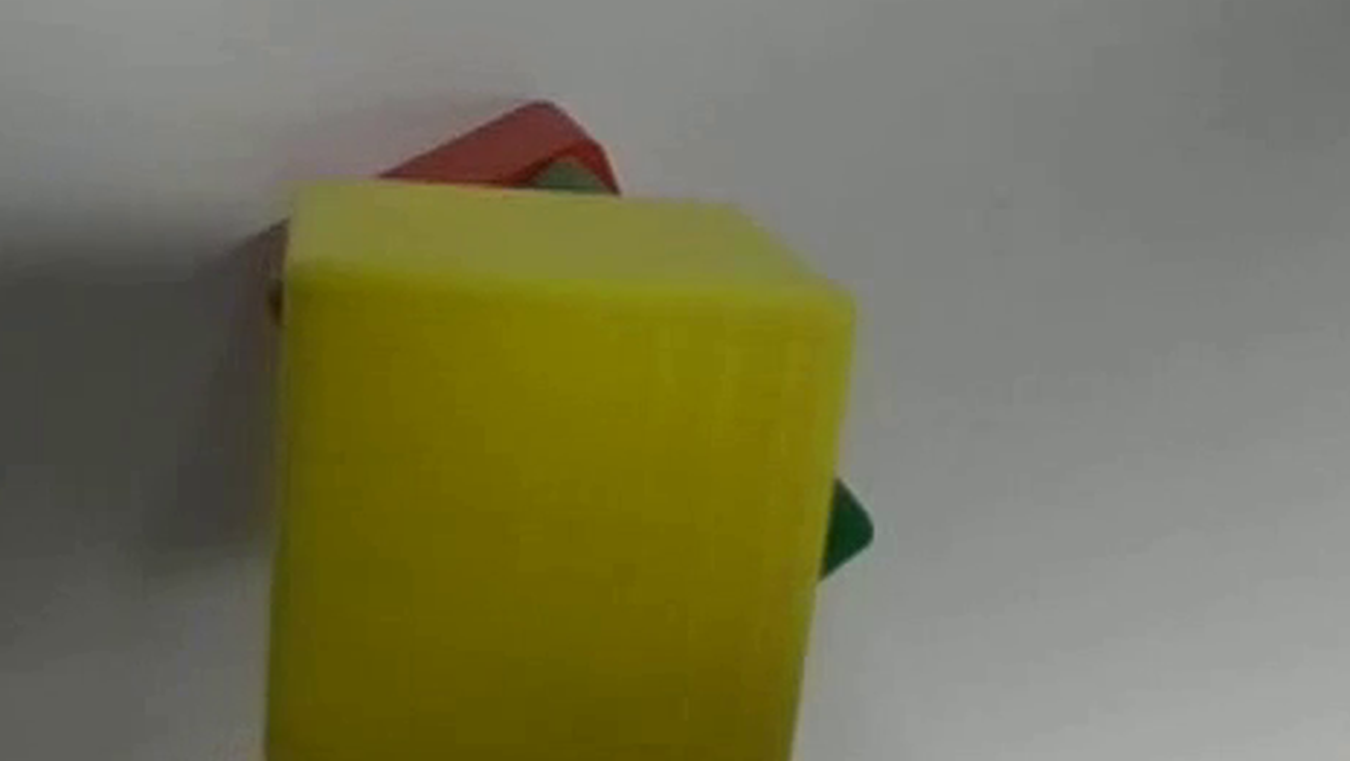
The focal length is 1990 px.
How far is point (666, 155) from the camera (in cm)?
31.4
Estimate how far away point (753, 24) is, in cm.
30.8
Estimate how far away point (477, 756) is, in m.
0.18
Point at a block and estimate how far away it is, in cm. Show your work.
Location: (558, 352)
Edge pixels: (280, 478), (827, 508)
Apparent size = sqrt((827 - 280)**2 + (508 - 478)**2) = 548 px
True size ~ 4.8 cm
Distance from the camera = focal length * true size / apparent size = 1990 * 4.8 / 548 = 17.4 cm
